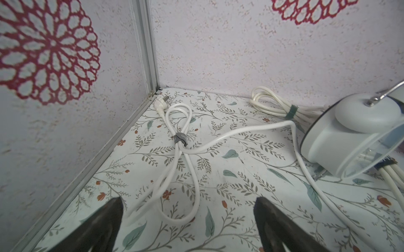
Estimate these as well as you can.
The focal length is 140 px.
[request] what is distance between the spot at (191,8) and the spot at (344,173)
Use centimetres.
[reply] Close to 39.8 centimetres.
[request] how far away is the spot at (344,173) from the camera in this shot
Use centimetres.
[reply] 18.6 centimetres, roughly.
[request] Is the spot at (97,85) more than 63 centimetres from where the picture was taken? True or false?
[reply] False.
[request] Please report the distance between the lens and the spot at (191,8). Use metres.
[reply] 0.326 metres, roughly.
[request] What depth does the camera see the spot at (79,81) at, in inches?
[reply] 10.4 inches from the camera.
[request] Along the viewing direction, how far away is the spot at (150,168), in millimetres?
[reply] 239 millimetres.
